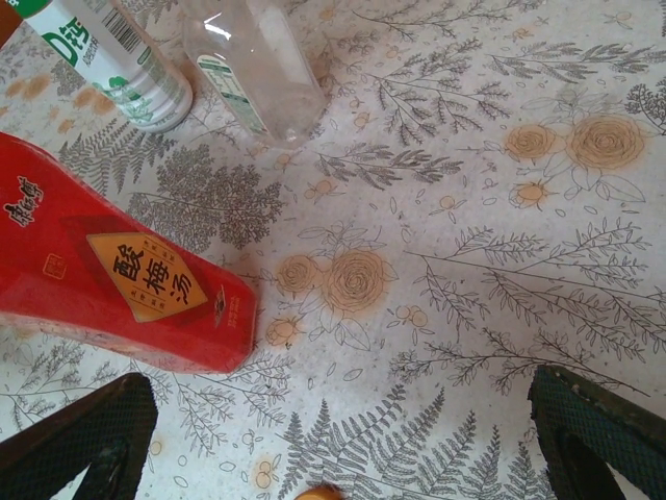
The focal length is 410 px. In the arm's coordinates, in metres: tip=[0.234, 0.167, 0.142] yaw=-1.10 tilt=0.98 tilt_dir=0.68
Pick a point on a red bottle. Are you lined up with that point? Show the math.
Red bottle: at (88, 276)
Where the gripper would land if it went straight down: (420, 428)
Gap right in the picture: about -0.101 m
Gap up in the picture: about 0.047 m
Picture right, in the arm's axes = (cos(yaw), sin(yaw)) = (cos(-1.10), sin(-1.10)) = (0.454, -0.891)
Picture up, in the arm's axes = (-sin(yaw), cos(yaw)) = (0.891, 0.454)
Move = gap right * picture right + gap up * picture up = -0.101 * (0.454, -0.891) + 0.047 * (0.891, 0.454) = (-0.004, 0.111) m
Target = tip + move = (0.234, 0.167) + (-0.004, 0.111) = (0.230, 0.278) m
Length of the move = sqrt((-0.004)^2 + 0.111^2) = 0.111 m
Lined up (within 0.02 m)? 0.111 >= 0.02, so no
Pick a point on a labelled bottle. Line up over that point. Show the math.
Labelled bottle: at (241, 44)
Where the gripper would land if it went straight down: (420, 428)
Gap right in the picture: about -0.071 m
Gap up in the picture: about 0.208 m
Picture right, in the arm's axes = (cos(yaw), sin(yaw)) = (cos(-1.10), sin(-1.10)) = (0.454, -0.891)
Picture up, in the arm's axes = (-sin(yaw), cos(yaw)) = (0.891, 0.454)
Move = gap right * picture right + gap up * picture up = -0.071 * (0.454, -0.891) + 0.208 * (0.891, 0.454) = (0.153, 0.158) m
Target = tip + move = (0.234, 0.167) + (0.153, 0.158) = (0.387, 0.325) m
Length of the move = sqrt(0.153^2 + 0.158^2) = 0.220 m
Already lined up (within 0.02 m)? 0.220 >= 0.02, so no
